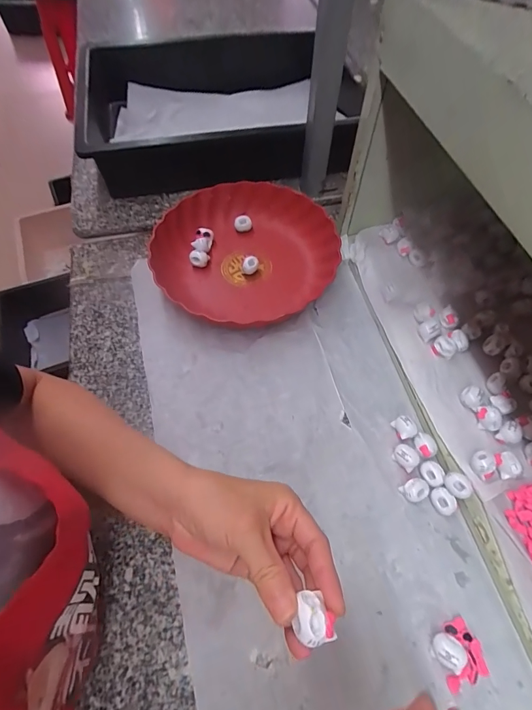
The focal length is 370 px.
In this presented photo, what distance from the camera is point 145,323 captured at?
489 millimetres

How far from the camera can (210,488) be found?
9.80 inches

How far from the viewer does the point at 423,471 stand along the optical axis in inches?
15.03

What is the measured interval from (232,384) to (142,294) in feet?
0.621

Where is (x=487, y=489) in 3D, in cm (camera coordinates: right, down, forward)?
(21.5, 13.0, 36.2)

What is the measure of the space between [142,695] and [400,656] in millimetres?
217

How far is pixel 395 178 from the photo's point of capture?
485 mm

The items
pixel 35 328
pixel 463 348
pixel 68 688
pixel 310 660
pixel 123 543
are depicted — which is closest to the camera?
pixel 68 688

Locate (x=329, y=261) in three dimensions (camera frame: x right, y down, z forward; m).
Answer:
(0.085, -0.126, 0.502)

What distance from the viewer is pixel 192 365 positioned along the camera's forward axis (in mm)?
456

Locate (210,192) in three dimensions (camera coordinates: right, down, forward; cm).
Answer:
(-8.0, -23.6, 54.2)

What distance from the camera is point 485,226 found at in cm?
51.9

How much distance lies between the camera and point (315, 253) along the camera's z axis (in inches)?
20.67

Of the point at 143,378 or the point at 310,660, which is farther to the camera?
the point at 143,378

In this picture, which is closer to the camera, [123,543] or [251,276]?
[123,543]

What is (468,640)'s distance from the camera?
1.043ft

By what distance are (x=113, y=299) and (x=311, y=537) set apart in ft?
1.319

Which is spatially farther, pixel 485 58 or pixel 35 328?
pixel 35 328

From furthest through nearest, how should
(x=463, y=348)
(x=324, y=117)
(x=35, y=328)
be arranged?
1. (x=35, y=328)
2. (x=324, y=117)
3. (x=463, y=348)

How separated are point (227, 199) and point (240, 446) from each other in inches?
14.24

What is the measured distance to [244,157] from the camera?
58.3 centimetres

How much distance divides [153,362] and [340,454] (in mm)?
246

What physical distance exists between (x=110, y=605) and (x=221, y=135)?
57.8cm
